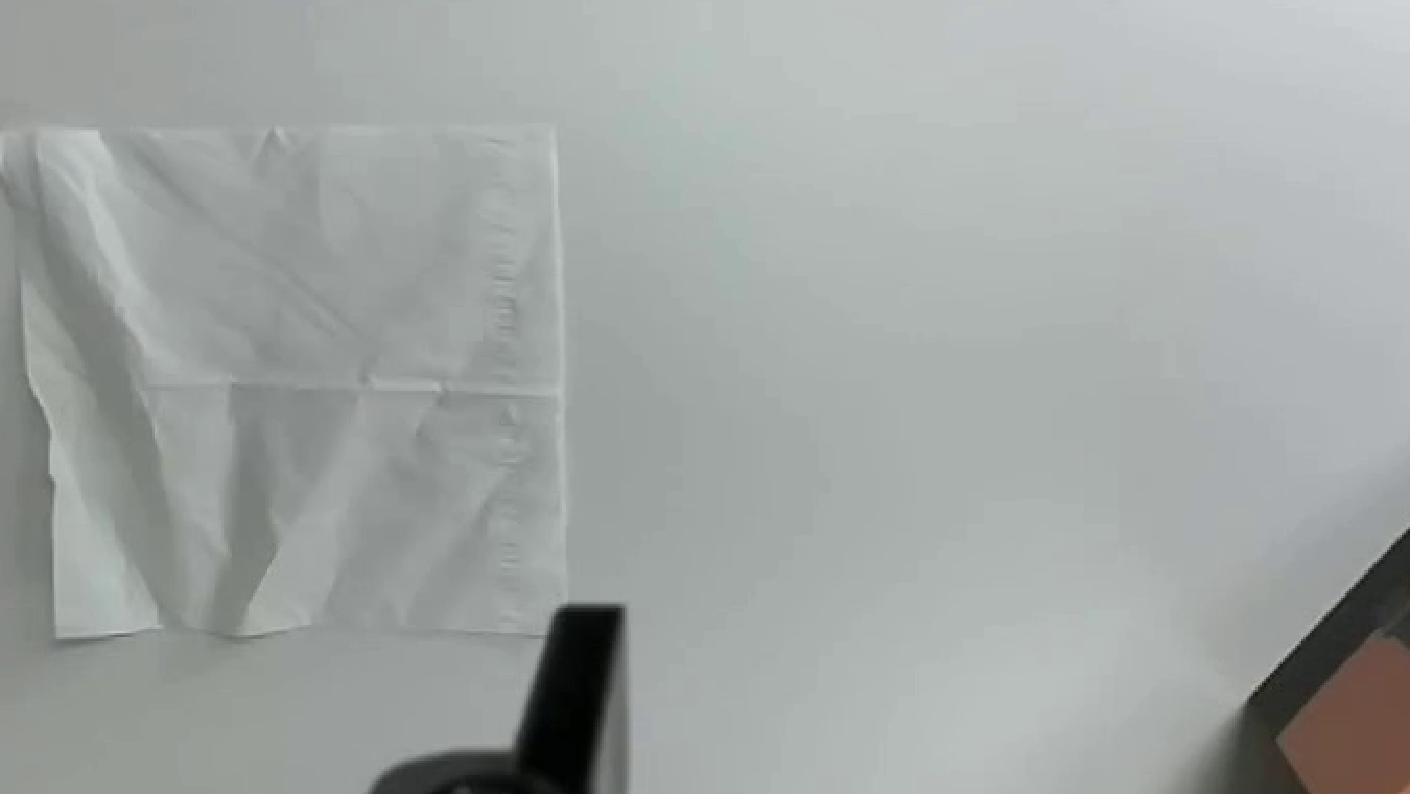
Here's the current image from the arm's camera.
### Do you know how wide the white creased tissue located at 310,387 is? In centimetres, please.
21.6 cm

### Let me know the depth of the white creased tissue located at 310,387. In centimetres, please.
61.6 cm

